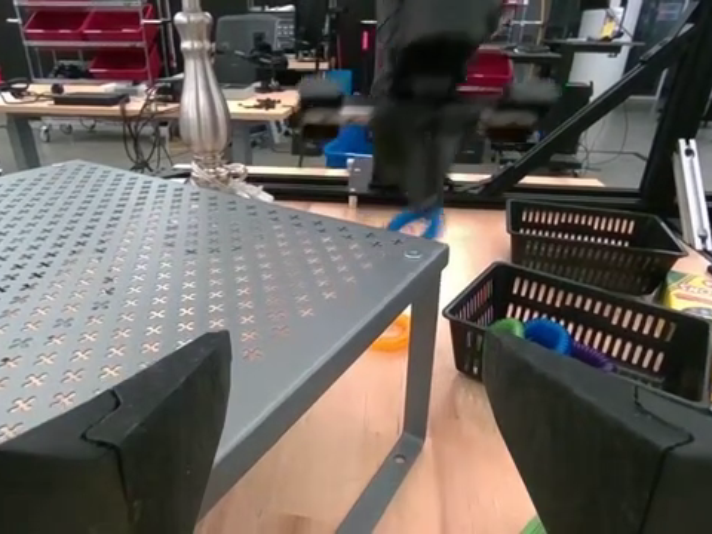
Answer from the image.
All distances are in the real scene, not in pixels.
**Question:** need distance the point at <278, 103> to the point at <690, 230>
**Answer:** approx. 182.2 cm

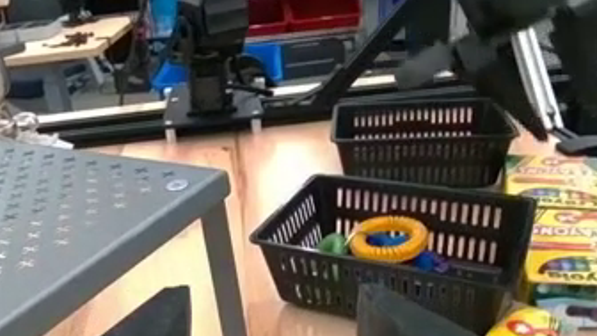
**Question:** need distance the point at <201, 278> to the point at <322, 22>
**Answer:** approx. 368.8 cm

